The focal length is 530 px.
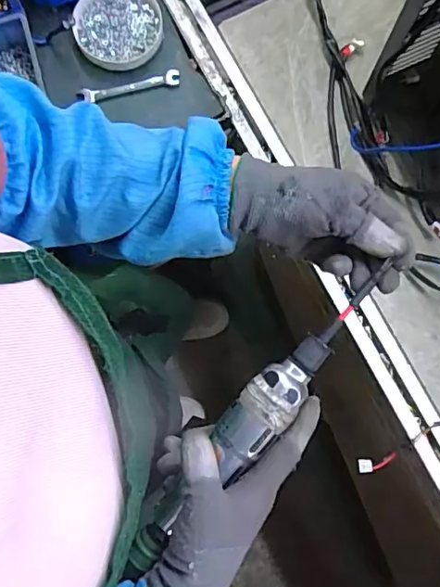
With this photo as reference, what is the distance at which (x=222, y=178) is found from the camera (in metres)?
0.400

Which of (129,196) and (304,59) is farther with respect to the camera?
(304,59)

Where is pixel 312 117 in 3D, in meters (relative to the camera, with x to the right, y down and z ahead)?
(0.112, -0.213, 0.640)

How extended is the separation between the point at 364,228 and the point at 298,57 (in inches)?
14.05

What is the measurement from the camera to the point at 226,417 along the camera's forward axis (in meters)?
0.391

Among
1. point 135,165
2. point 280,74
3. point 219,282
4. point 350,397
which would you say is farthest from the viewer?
point 219,282

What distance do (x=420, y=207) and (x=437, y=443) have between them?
10.35 inches

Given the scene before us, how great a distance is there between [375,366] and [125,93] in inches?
16.75

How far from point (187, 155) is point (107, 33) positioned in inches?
13.36

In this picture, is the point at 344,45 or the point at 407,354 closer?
the point at 407,354

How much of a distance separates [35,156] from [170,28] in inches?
14.20

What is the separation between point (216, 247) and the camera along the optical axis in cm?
41.3

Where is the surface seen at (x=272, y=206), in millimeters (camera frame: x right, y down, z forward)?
(40, -66, 400)

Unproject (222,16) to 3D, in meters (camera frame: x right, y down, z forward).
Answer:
(0.003, -0.355, 0.678)

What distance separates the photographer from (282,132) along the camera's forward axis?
63.9cm

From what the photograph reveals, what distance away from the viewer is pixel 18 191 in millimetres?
361

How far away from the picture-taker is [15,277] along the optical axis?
27.2 centimetres

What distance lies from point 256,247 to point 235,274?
0.356 feet

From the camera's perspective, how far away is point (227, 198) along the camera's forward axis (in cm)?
40.6

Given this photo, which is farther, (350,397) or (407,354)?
(350,397)

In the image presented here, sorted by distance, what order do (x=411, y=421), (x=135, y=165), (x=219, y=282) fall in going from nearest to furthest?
(x=135, y=165) → (x=411, y=421) → (x=219, y=282)

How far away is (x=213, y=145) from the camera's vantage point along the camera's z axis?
398 mm

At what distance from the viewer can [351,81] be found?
0.644 m
